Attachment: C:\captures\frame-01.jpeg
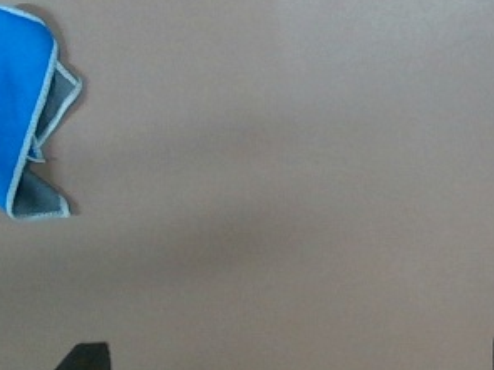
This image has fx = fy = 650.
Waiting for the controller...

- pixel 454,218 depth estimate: 0.60 meters
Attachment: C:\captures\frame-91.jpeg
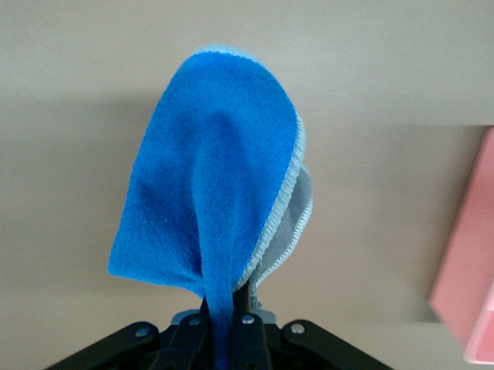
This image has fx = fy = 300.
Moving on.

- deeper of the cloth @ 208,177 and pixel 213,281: The cloth @ 208,177
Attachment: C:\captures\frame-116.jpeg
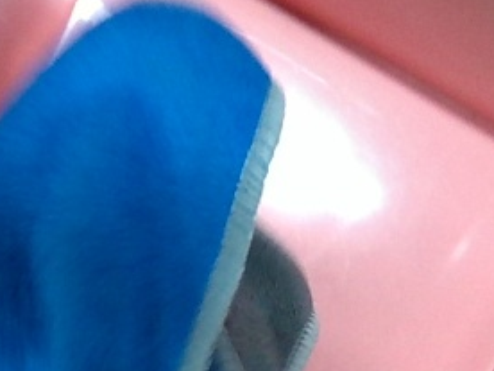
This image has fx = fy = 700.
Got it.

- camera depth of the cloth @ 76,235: 0.15 meters
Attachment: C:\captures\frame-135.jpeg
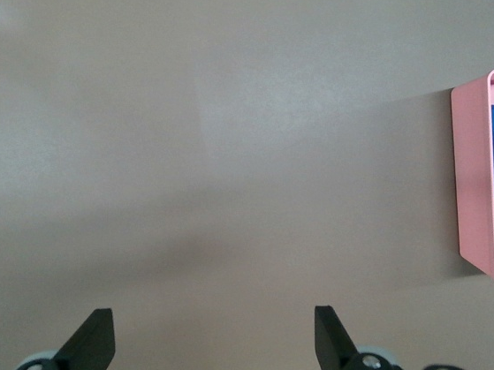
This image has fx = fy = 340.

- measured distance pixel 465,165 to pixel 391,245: 0.18 meters
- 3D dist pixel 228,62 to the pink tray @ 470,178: 0.44 meters
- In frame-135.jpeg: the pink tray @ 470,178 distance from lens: 0.55 meters
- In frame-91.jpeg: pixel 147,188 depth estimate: 0.17 meters
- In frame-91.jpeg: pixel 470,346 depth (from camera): 0.41 meters
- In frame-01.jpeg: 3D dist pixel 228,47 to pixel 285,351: 0.30 meters
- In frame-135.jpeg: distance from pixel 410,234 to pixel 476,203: 0.11 meters
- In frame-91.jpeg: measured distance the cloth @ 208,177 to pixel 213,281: 0.05 meters
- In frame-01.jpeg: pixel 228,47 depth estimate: 0.59 meters
